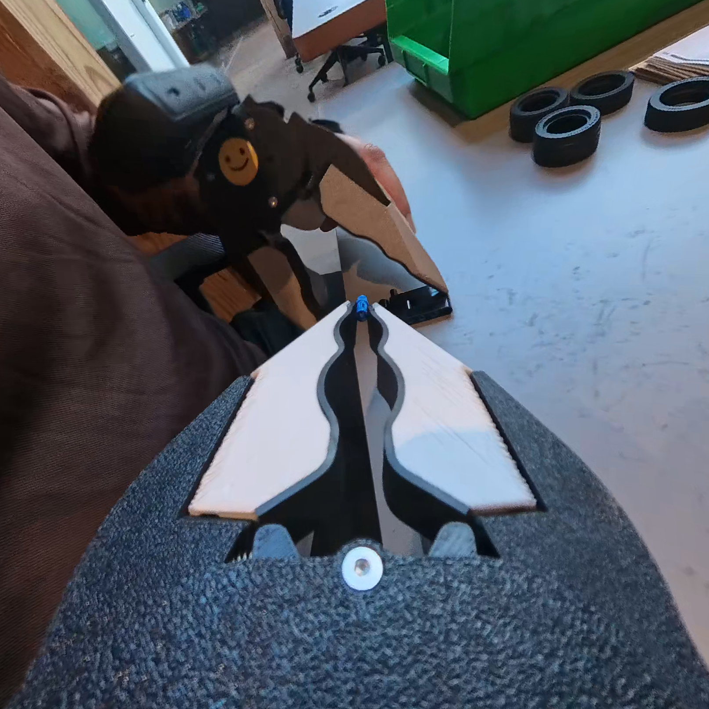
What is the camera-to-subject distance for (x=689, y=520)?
0.417ft

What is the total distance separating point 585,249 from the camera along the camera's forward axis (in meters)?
0.207

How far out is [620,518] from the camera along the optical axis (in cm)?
6.2

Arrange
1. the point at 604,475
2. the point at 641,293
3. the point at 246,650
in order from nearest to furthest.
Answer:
the point at 246,650, the point at 604,475, the point at 641,293

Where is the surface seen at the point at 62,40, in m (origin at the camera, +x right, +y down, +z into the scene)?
(-0.486, -0.526, 0.586)

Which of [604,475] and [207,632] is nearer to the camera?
[207,632]

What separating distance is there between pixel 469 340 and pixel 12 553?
23.3 cm

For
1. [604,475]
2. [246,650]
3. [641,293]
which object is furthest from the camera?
[641,293]

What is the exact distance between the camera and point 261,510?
0.065 metres

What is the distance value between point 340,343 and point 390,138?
0.373 metres

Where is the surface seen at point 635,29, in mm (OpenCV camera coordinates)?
(258, -299, 304)

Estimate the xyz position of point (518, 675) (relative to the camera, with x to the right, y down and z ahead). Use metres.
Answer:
(0.020, 0.038, 0.043)

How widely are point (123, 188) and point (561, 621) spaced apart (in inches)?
7.40

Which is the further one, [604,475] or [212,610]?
[604,475]

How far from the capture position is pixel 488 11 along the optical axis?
10.64 inches

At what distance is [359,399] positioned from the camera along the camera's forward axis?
8.85 inches

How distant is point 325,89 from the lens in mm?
2916

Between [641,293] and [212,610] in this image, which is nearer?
[212,610]

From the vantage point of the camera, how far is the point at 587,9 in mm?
284

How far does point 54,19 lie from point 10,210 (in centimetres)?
71.3

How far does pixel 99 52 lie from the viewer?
3.167 metres

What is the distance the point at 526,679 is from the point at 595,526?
0.030 meters

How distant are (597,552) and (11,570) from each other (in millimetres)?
210
